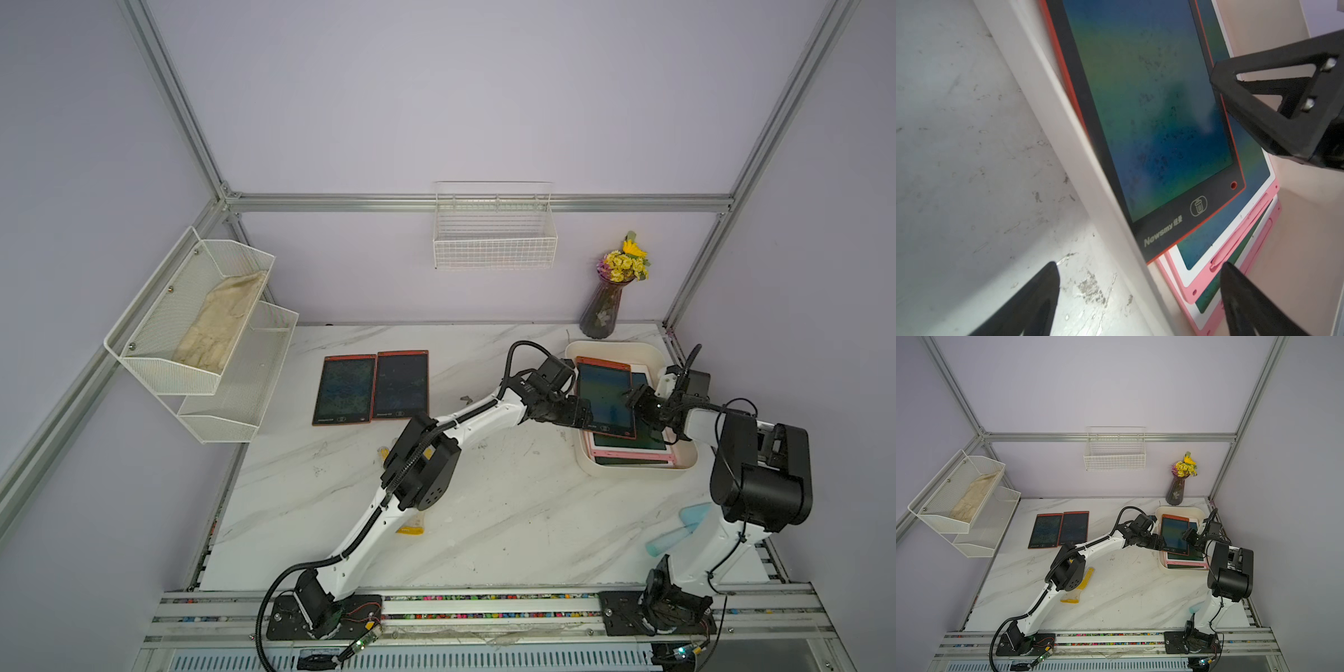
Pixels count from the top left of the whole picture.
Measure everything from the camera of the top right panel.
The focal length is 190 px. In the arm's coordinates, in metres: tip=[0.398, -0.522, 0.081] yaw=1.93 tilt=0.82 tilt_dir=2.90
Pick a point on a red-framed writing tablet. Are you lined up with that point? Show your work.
Red-framed writing tablet: pixel (1154, 117)
Where the gripper would land if it went straight down: (1107, 250)
Error right in the image ≈ 0.012 m
Error up in the image ≈ 0.083 m
Image right, in the arm's axes = (cos(yaw), sin(yaw)) = (cos(1.93), sin(1.93)) = (-0.352, 0.936)
Image up, in the arm's axes = (-sin(yaw), cos(yaw)) = (-0.936, -0.352)
Move = error right * image right + error up * image up = 0.012 * (-0.352, 0.936) + 0.083 * (-0.936, -0.352) = (-0.082, -0.018) m
Target = tip + move = (0.398, -0.522) + (-0.082, -0.018) = (0.316, -0.540) m
Length of the move = sqrt((-0.082)^2 + (-0.018)^2) = 0.084 m
Lined up (within 0.02 m)? 0.084 >= 0.02, so no
